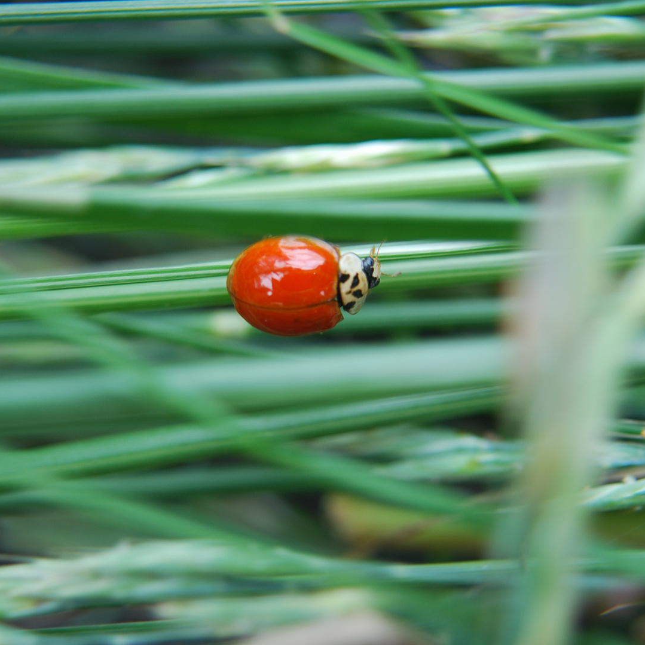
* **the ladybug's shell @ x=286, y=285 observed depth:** 0.03 meters.
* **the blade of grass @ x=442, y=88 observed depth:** 0.03 meters.
